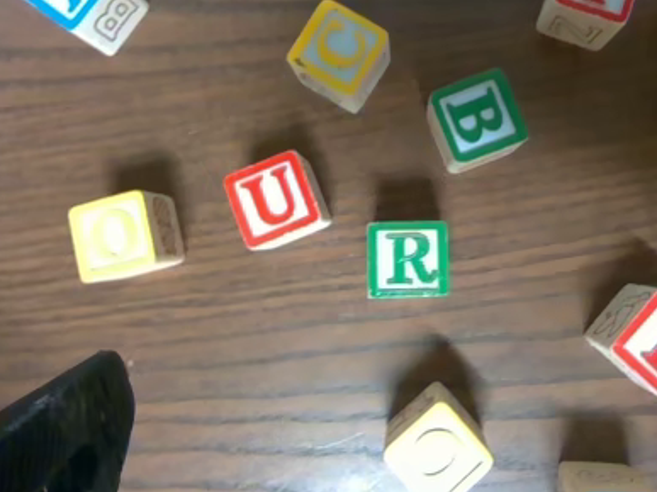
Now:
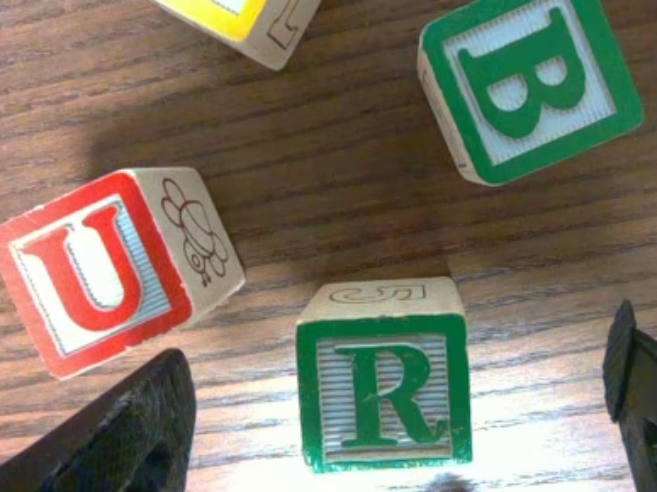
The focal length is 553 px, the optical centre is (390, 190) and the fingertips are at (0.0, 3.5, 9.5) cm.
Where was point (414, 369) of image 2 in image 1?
[422, 245]
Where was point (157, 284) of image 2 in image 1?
[302, 203]
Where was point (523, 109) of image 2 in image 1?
[475, 129]
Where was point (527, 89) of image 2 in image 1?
[476, 120]
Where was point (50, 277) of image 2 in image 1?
[252, 199]
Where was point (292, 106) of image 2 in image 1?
[361, 133]
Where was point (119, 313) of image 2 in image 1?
[284, 216]
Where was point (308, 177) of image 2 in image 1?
[367, 168]
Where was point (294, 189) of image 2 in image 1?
[361, 173]
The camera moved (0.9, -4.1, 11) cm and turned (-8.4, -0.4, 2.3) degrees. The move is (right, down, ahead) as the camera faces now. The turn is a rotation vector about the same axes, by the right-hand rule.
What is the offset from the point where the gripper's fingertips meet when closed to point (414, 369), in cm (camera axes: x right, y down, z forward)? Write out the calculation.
Match in image 1: (422, 245)
Lens distortion: small
Corrected for the turn = (422, 245) rotated by (8.4, 0.4, -2.3) degrees = (426, 162)
Parallax in y = 162 - 369 = -207 px
Pixels from centre = 162 - 190 = -28 px
Depth = (focal length × move down - pixels from centre × move ahead) / parallax = (553 × (-4.1) - (-28) × 11) / (-207) = (-2267.3 - (-308)) / (-207) = -1959.3 / (-207) = 9.5 cm
Right of the camera = (x - centre x) × depth / focal length = (414 - 390) × 9.5 / 553 = 0.4 cm
Down from the camera = (y - centre y) × depth / focal length = (369 - 190) × 9.5 / 553 = 3.1 cm
From the fingertips = (right, down, depth) - fingertips = (0.4, 3.1, 9.5) - (0.0, 3.5, 9.5) = (0.4, -0.4, 0.0) cm
Between the fingers? yes
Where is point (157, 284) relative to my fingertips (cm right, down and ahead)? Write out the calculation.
Match in image 1: (302, 203)
Lens distortion: small
Corrected for the turn = (302, 203) rotated by (8.4, 0.4, -2.3) degrees = (304, 125)
Parallax in y = 125 - 284 = -159 px
Pixels from centre = 125 - 190 = -65 px
Depth = (focal length × move down - pixels from centre × move ahead) / parallax = (553 × (-4.1) - (-65) × 11) / (-159) = (-2267.3 - (-715)) / (-159) = -1552.3 / (-159) = 9.8 cm
Right of the camera = (x - centre x) × depth / focal length = (157 - 390) × 9.8 / 553 = -4.1 cm
Down from the camera = (y - centre y) × depth / focal length = (284 - 190) × 9.8 / 553 = 1.7 cm
From the fingertips = (right, down, depth) - fingertips = (-4.1, 1.7, 9.8) - (0.0, 3.5, 9.5) = (-4.1, -1.8, 0.3) cm
Between the fingers? maybe
